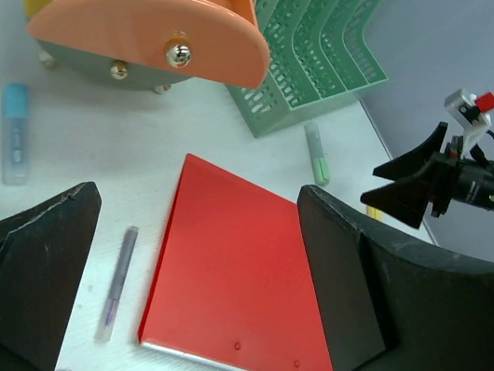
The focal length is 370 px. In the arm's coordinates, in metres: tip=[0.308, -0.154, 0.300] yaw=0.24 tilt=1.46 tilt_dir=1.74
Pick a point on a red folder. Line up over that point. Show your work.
Red folder: pixel (236, 268)
Going straight down, the gripper lands at: (58, 297)
Gap right in the picture ≈ 0.202 m
Gap up in the picture ≈ 0.051 m
Picture right, in the arm's axes = (cos(yaw), sin(yaw)) = (cos(0.24), sin(0.24)) = (0.971, 0.238)
Picture up, in the arm's axes = (-sin(yaw), cos(yaw)) = (-0.238, 0.971)
Move = gap right * picture right + gap up * picture up = 0.202 * (0.971, 0.238) + 0.051 * (-0.238, 0.971) = (0.184, 0.098) m
Goal = tip + move = (0.308, -0.154) + (0.184, 0.098) = (0.492, -0.056) m
Length of the move = sqrt(0.184^2 + 0.098^2) = 0.208 m
Lined up before the move (within 0.02 m)? 0.208 >= 0.02, so no
